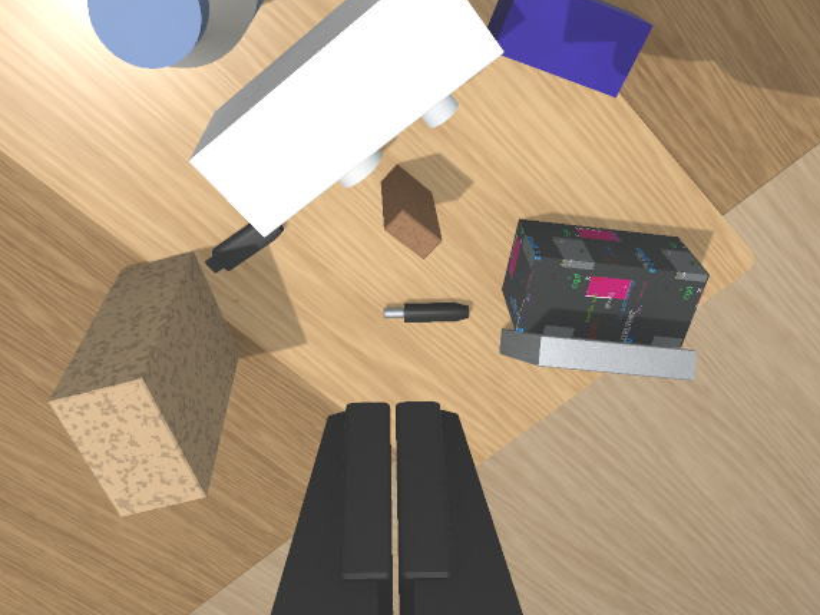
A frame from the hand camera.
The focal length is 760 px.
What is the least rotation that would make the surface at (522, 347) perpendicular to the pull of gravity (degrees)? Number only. 90
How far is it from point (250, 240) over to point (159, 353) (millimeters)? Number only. 81
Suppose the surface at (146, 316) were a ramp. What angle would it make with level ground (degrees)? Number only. 90
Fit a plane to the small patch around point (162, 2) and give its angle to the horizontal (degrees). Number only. 0
